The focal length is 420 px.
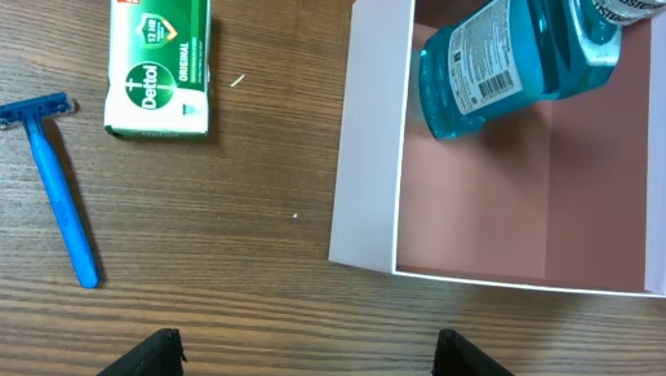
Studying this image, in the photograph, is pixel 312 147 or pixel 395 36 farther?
pixel 312 147

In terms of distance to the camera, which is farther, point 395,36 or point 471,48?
point 471,48

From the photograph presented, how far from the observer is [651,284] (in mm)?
273

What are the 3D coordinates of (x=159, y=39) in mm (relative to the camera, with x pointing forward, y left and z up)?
(239, 101, 86)

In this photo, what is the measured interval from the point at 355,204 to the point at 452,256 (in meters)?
0.105

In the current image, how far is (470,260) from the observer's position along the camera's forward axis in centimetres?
32.5

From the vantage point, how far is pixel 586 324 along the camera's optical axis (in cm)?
35.9

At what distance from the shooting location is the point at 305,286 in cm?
28.1

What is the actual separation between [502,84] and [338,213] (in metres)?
0.127

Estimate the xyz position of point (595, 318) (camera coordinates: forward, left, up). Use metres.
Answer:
(0.362, -0.223, -0.111)

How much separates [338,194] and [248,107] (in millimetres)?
85

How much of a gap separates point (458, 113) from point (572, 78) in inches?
3.32

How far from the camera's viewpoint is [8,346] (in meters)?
0.220

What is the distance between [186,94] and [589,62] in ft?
0.684

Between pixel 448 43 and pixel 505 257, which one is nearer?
pixel 448 43

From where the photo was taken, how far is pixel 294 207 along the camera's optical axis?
285 mm

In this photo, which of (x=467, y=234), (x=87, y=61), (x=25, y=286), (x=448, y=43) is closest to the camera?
(x=25, y=286)

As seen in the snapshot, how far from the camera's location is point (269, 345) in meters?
0.269

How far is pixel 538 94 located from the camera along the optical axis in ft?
0.772

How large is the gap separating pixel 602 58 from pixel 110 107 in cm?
25.2

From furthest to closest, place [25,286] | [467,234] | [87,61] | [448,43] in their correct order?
1. [467,234]
2. [448,43]
3. [87,61]
4. [25,286]

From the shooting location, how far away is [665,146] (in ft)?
0.923

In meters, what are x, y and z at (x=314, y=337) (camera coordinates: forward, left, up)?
(0.279, 0.013, -0.101)
